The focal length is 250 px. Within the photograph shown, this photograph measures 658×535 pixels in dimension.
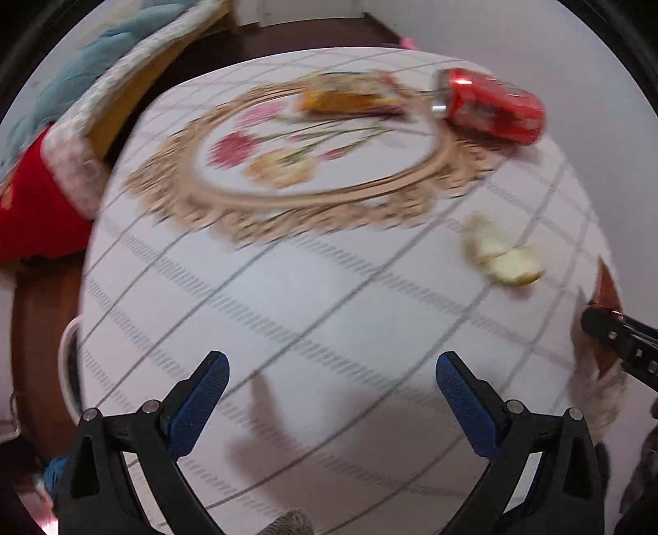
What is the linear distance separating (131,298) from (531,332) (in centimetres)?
29.1

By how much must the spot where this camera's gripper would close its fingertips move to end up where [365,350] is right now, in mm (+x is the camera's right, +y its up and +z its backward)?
(19, -4, -4)

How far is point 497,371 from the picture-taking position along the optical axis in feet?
0.411

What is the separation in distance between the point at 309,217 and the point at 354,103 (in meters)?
0.116

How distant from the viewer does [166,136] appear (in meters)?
0.201

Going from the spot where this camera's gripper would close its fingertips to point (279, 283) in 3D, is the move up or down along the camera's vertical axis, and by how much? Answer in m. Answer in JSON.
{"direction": "up", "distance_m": 0.032}

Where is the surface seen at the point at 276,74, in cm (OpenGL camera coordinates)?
(-6.5, 24.7, -22.5)

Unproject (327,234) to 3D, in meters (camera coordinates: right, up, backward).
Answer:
(-0.002, 0.028, -0.156)

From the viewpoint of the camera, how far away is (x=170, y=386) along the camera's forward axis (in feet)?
0.423

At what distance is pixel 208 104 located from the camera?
0.699ft

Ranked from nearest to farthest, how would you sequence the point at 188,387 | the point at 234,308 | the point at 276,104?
the point at 188,387 < the point at 234,308 < the point at 276,104

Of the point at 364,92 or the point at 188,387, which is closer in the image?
the point at 188,387

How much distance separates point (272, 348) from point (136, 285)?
0.395 feet

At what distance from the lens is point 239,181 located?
0.172 m

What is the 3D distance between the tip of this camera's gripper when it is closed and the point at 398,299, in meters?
0.047

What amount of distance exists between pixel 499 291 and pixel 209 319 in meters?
0.188

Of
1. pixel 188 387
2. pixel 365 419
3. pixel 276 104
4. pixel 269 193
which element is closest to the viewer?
pixel 188 387

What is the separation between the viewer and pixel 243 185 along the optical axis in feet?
0.562

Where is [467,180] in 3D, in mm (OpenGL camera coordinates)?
(108, 79, -168)

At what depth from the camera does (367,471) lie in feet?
0.366

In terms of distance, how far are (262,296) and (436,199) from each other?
5.31 inches

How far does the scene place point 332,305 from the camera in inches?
5.62

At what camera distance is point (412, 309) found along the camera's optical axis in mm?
140

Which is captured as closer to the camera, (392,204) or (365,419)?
(365,419)

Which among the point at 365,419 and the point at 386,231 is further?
the point at 386,231

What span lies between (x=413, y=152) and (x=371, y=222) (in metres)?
0.079

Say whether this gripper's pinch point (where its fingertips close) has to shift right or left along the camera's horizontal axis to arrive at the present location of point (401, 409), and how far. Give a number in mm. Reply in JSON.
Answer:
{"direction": "right", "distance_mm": 39}
